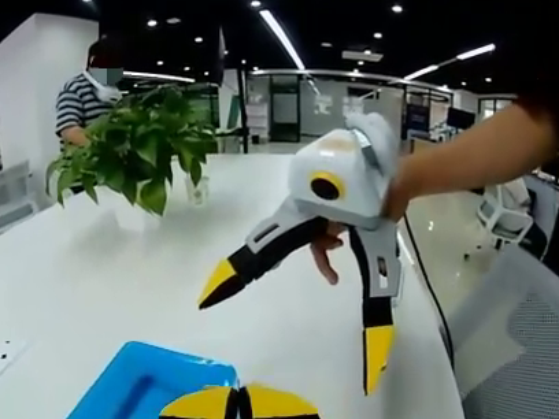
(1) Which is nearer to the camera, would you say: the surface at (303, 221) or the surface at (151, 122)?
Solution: surface at (303, 221)
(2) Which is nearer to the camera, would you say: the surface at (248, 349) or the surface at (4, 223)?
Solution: surface at (248, 349)
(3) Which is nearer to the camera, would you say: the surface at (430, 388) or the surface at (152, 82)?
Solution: surface at (430, 388)
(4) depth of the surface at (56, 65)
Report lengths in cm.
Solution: 227.3
